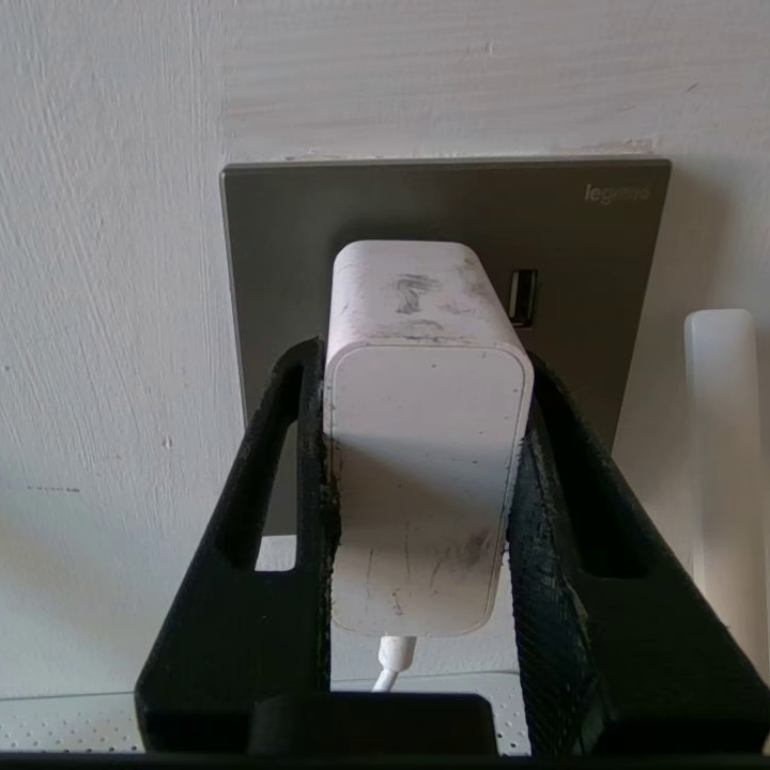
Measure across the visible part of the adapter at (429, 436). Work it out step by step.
Physical size: about 7.2 cm
Edge pixels: (429, 242), (429, 636)
Apparent size = 636 - 242 = 394 px
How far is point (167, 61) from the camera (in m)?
0.13
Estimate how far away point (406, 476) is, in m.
0.11
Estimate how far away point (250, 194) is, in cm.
13.2
